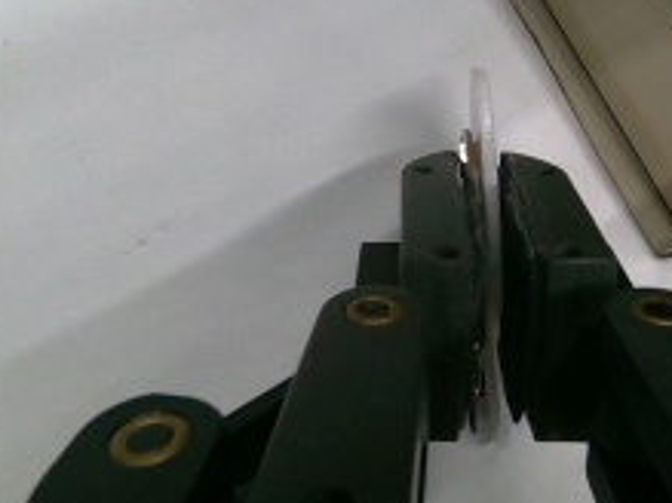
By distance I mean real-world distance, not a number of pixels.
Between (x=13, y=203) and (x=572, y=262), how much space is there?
0.079m

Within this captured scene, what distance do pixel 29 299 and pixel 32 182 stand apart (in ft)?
0.056

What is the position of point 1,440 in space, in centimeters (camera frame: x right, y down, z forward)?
(-4.4, 2.5, 9.8)

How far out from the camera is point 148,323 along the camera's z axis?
103 millimetres

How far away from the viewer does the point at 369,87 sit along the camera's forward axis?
0.114 m

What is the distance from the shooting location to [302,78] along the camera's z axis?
113 millimetres

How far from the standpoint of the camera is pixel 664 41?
0.319 feet

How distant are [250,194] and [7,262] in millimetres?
35

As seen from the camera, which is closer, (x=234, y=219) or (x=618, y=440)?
(x=618, y=440)

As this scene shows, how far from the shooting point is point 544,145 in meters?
0.117

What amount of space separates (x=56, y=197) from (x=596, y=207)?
8.9 centimetres

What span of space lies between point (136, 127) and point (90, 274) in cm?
2.3

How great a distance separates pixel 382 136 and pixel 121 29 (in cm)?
4.5

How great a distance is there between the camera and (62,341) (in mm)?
101

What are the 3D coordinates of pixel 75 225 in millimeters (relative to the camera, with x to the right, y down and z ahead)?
(-37, -4, 104)

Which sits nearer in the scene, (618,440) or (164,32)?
(618,440)

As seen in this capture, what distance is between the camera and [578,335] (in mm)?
71

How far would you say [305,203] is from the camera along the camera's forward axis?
109 millimetres

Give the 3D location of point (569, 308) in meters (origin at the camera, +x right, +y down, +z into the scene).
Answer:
(0.025, 0.006, 0.070)

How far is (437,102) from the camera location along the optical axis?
116mm

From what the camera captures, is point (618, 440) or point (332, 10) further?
point (332, 10)
